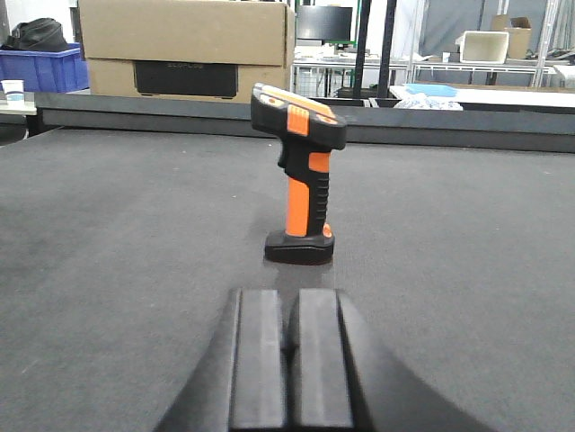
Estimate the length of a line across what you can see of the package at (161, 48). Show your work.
True size ≈ 49.6 cm
Edges: (85, 46), (293, 53)
Size in pixels = √((293 - 85)² + (53 - 46)²) = 208 px
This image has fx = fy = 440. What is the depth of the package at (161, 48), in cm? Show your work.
Depth = focal length · true size / size in pixels = 440 · 49.6 / 208 = 104.9 cm
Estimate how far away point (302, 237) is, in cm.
47.2
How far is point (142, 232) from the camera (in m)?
0.542
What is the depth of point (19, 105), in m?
1.698
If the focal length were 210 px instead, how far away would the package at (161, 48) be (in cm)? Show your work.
Depth = focal length · true size / size in pixels = 210 · 49.6 / 208 = 50.1 cm
